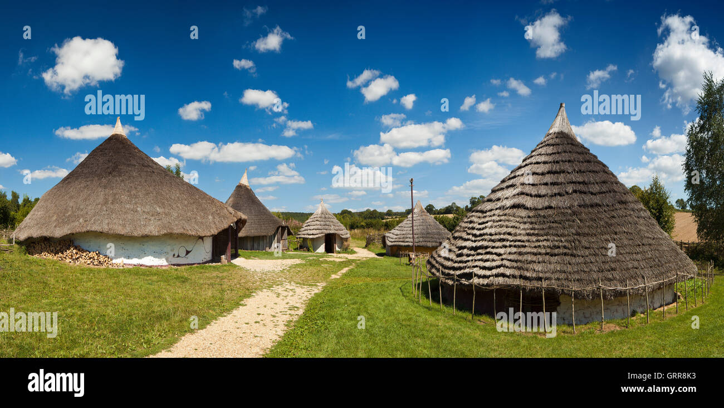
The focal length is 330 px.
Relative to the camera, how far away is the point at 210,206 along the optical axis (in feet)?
70.5

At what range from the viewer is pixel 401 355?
7.33 metres

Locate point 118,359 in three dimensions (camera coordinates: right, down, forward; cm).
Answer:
(-470, 300, 639)

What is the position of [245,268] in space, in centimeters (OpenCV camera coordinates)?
(-720, 397, 2045)

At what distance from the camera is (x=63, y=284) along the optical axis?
38.1 ft

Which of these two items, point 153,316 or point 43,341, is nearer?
point 43,341

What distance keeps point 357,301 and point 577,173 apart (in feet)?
30.6

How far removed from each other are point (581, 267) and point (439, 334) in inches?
190

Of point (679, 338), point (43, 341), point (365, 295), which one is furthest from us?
point (365, 295)

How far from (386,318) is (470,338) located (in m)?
2.59

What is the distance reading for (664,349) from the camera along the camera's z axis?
7891 mm

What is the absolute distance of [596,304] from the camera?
32.6ft

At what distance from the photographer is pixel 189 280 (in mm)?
15375

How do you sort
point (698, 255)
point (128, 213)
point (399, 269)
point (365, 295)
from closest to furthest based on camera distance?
point (365, 295) → point (128, 213) → point (399, 269) → point (698, 255)

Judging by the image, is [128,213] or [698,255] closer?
[128,213]

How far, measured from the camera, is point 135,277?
47.0 ft

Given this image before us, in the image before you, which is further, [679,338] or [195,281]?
[195,281]

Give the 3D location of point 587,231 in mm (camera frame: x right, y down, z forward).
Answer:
(7147, 875, 10516)

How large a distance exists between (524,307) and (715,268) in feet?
75.7

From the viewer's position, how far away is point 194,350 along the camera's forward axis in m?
7.42

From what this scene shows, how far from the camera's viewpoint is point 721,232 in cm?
2416

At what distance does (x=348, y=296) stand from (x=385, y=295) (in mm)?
1484

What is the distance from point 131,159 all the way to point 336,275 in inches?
565
